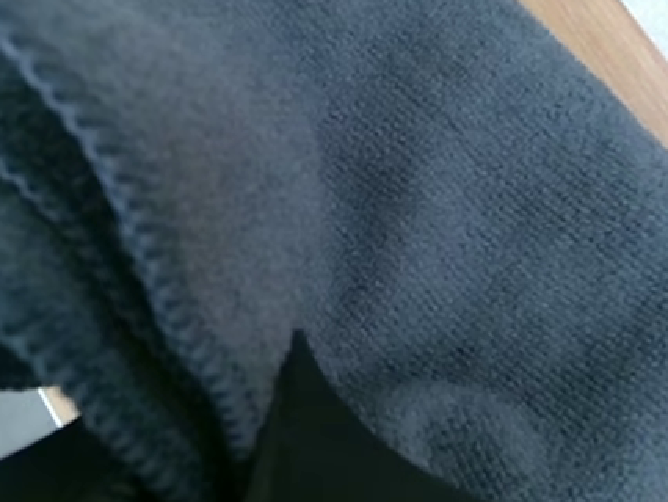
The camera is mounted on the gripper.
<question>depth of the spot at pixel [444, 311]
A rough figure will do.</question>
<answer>17 cm</answer>
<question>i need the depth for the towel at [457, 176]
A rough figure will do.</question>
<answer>17 cm</answer>
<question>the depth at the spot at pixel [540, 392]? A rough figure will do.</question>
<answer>16 cm</answer>
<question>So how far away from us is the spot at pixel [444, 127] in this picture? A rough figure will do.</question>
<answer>17 cm</answer>
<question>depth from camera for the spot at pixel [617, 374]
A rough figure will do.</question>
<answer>16 cm</answer>
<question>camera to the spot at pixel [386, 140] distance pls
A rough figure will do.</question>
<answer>17 cm</answer>
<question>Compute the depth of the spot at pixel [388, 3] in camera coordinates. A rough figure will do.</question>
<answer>16 cm</answer>
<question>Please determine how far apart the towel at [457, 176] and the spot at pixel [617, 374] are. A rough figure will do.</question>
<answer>7 cm</answer>
